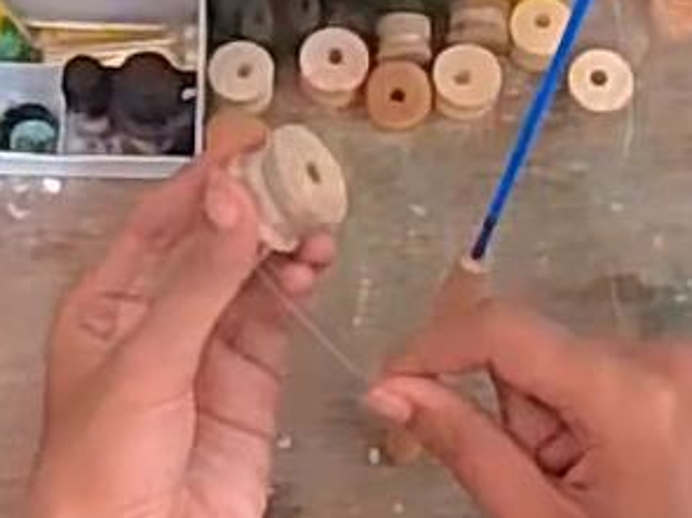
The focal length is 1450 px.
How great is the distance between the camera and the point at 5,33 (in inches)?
28.38

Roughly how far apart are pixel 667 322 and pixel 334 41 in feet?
0.720

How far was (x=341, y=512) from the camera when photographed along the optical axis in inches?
27.63

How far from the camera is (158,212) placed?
17.59 inches

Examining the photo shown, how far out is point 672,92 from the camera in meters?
0.762

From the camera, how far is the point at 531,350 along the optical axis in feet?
1.237

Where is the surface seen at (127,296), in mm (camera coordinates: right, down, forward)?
(-66, 11, 443)

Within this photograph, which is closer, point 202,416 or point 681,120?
point 202,416

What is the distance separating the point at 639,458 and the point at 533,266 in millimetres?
356

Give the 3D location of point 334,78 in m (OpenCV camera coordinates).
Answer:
(-0.006, -0.092, 0.737)

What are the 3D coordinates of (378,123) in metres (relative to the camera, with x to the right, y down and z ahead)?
(0.017, -0.070, 0.743)

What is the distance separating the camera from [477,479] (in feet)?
1.295

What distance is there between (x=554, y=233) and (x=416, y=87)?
0.335 ft

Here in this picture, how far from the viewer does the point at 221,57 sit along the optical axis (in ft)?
2.403

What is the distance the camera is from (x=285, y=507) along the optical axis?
0.701 m

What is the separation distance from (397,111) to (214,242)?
1.142ft

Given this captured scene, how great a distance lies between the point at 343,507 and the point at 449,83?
0.219 meters

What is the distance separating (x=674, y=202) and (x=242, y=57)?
23.3 centimetres

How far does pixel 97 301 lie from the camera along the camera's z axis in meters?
0.443
